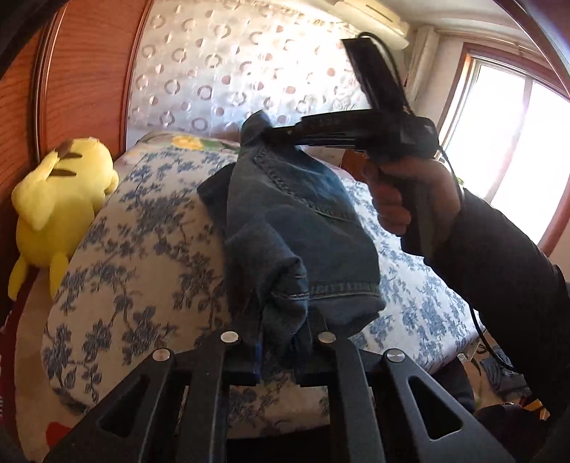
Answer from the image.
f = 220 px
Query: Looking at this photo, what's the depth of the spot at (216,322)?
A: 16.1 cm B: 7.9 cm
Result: A
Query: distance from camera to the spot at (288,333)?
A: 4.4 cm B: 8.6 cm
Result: B
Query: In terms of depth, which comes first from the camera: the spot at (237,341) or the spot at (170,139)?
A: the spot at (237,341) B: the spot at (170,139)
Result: A
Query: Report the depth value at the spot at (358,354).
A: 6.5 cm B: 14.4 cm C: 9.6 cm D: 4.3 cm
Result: A
